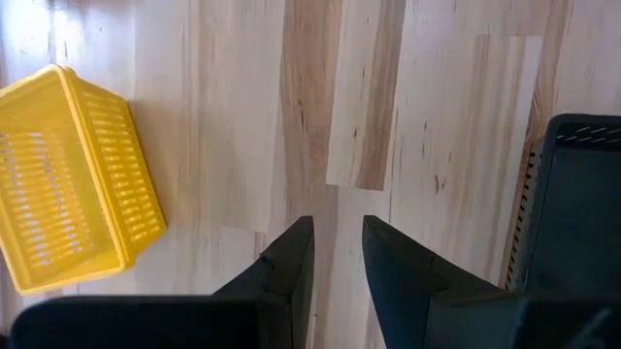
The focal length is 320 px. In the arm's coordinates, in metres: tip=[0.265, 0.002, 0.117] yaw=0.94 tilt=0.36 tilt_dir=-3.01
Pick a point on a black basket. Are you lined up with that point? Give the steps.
Black basket: at (566, 253)
Spot straight below the gripper: (371, 187)
Gap right in the image ≈ 0.131 m
Gap up in the image ≈ -0.040 m
Image right, in the arm's axes = (cos(yaw), sin(yaw)) = (cos(0.94), sin(0.94)) = (0.590, 0.808)
Image up, in the arm's axes = (-sin(yaw), cos(yaw)) = (-0.808, 0.590)
Move = gap right × image right + gap up × image up = 0.131 × (0.590, 0.808) + (-0.040) × (-0.808, 0.590) = (0.110, 0.082) m
Goal = tip + move = (0.265, 0.002) + (0.110, 0.082) = (0.375, 0.084) m
Length of the move = √(0.110² + 0.082²) = 0.137 m
Lined up (within 0.02 m)? 0.137 ≥ 0.02, so no
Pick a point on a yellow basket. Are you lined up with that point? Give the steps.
Yellow basket: at (81, 212)
Spot straight below the gripper: (371, 187)
Gap right in the image ≈ -0.270 m
Gap up in the image ≈ -0.032 m
Image right, in the arm's axes = (cos(yaw), sin(yaw)) = (cos(0.94), sin(0.94)) = (0.590, 0.808)
Image up, in the arm's axes = (-sin(yaw), cos(yaw)) = (-0.808, 0.590)
Move = gap right × image right + gap up × image up = -0.270 × (0.590, 0.808) + (-0.032) × (-0.808, 0.590) = (-0.133, -0.237) m
Goal = tip + move = (0.265, 0.002) + (-0.133, -0.237) = (0.132, -0.235) m
Length of the move = √((-0.133)² + (-0.237)²) = 0.272 m
Lined up (within 0.02 m)? 0.272 ≥ 0.02, so no
